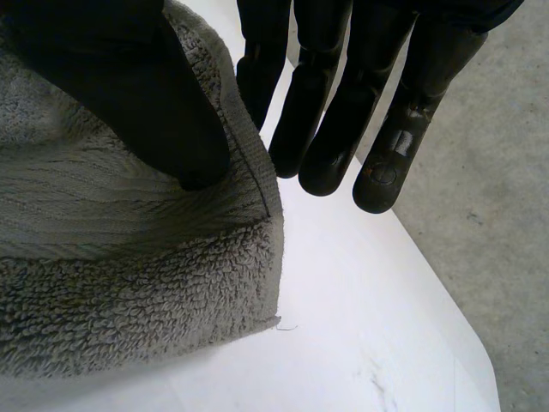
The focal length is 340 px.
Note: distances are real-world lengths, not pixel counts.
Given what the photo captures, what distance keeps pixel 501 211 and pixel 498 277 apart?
11.6 cm

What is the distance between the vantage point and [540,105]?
497 millimetres

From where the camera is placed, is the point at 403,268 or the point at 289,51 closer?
the point at 403,268

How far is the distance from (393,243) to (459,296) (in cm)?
20.7

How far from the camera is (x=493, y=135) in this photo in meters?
0.532

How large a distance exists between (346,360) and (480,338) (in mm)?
478

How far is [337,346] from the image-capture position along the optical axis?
0.896 feet

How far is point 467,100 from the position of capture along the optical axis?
53.8 cm

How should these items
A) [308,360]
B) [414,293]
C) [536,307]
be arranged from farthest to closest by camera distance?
[536,307] > [414,293] > [308,360]

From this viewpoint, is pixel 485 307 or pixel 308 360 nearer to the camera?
pixel 308 360

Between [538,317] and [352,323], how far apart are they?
1.495ft

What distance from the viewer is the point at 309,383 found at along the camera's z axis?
0.228 meters

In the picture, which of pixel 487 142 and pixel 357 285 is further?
pixel 487 142

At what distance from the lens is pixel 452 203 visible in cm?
58.2

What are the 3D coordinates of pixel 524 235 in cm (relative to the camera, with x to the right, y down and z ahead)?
(41.0, 5.2, 54.2)

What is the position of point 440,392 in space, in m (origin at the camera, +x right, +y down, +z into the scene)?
(0.182, 0.205, 0.361)

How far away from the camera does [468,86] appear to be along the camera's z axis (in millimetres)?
532

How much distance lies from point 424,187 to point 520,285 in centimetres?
22.3

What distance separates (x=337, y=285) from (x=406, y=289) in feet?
0.601

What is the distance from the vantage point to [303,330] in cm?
25.3

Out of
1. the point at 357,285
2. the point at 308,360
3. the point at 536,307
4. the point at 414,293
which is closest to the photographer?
the point at 308,360

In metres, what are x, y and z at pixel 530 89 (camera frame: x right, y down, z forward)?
(0.386, -0.169, 0.498)

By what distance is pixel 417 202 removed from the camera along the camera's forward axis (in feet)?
1.992
